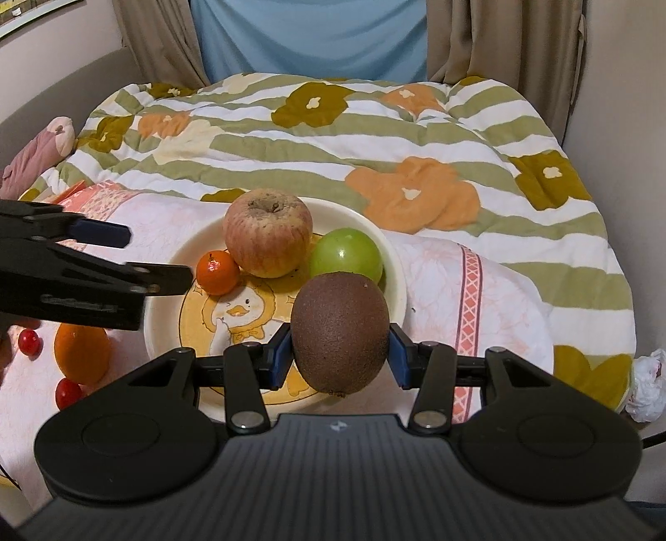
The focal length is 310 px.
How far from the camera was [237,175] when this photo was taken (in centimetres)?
70.8

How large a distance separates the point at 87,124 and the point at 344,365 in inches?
58.59

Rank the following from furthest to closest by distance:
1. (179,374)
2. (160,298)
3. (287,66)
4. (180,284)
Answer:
(287,66), (160,298), (180,284), (179,374)

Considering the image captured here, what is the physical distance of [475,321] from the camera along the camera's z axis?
0.22 meters

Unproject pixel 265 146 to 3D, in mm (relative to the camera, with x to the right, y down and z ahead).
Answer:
(-186, -288, 757)

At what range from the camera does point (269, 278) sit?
256mm

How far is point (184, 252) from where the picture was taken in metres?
0.25

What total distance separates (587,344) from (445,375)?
452mm

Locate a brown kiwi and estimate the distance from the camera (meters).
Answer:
(340,333), 0.117 meters

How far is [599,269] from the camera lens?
1.270 ft

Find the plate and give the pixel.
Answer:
(162, 300)

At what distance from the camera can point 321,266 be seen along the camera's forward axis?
21.5 cm

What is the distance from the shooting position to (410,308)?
232 mm

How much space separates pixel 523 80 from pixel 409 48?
1.664 ft

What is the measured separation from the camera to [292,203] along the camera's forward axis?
234mm

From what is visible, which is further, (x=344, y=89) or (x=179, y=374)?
(x=344, y=89)

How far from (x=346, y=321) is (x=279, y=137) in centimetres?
76.5

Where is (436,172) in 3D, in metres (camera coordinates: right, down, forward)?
(0.211, -0.183, 0.625)

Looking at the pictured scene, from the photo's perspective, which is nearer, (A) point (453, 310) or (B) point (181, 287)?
(B) point (181, 287)
